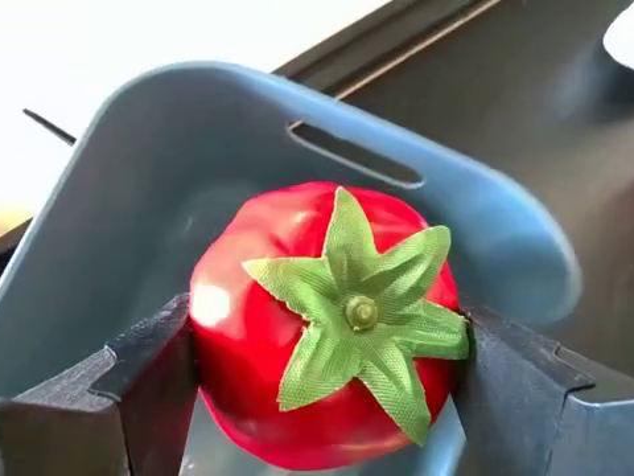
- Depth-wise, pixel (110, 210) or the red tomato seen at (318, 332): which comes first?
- The red tomato seen at (318, 332)
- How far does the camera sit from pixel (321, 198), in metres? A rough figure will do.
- 0.09 metres
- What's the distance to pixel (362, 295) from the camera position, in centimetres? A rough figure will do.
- 8 centimetres
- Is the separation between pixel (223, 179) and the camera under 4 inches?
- No
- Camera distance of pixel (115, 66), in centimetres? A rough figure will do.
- 21 centimetres
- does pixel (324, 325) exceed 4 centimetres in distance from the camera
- Yes
